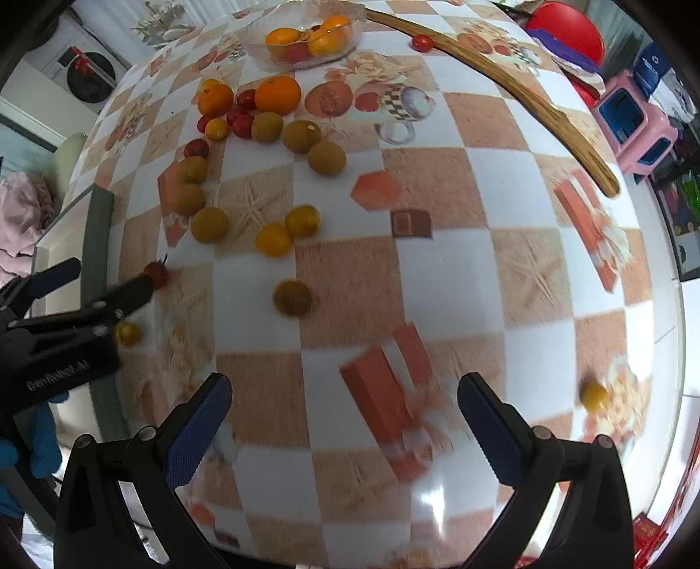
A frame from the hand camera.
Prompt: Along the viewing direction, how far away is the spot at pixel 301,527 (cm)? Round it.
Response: Maybe 15 cm.

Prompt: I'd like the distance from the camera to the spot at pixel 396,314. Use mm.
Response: The spot at pixel 396,314 sits about 157 mm away.

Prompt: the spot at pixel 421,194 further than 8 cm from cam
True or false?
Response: True.

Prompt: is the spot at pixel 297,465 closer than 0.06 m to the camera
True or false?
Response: False.

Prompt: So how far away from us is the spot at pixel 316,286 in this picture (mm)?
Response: The camera is 165 mm from the spot at pixel 316,286.

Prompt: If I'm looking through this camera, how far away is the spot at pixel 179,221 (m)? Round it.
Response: I'd say 0.19 m.

